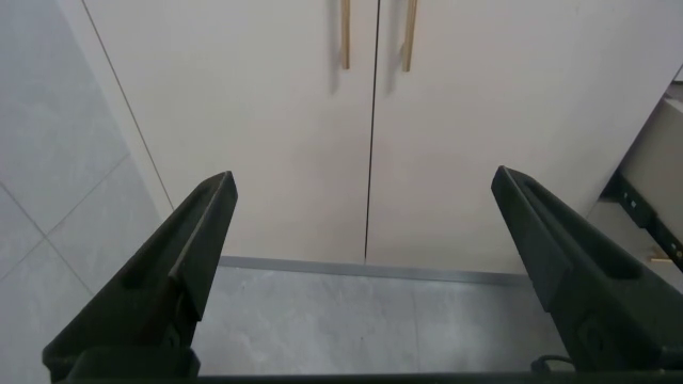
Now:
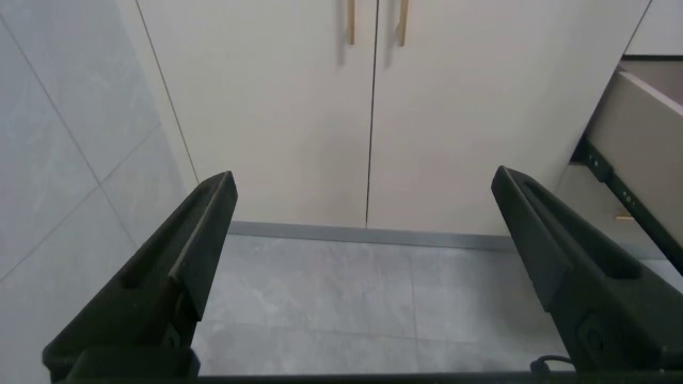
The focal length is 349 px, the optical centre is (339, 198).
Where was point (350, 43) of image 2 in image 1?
[345, 67]
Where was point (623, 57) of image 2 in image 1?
[672, 83]
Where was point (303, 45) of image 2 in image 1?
[289, 68]
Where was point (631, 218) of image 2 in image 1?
[669, 260]
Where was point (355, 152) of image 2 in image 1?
[352, 186]
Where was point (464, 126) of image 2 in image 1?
[479, 159]
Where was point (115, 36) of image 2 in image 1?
[65, 59]
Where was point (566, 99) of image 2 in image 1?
[599, 131]
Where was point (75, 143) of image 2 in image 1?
[8, 193]
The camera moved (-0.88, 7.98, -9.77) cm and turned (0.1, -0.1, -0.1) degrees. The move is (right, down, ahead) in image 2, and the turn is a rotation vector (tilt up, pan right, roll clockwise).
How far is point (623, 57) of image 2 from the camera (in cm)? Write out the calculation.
Same point in image 1: (672, 83)
Lens distortion: too large to triangulate
Estimated depth ≈ 59.0 cm
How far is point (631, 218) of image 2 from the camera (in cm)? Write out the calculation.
Same point in image 1: (669, 260)
Lens distortion: too large to triangulate
Estimated depth ≈ 79.4 cm
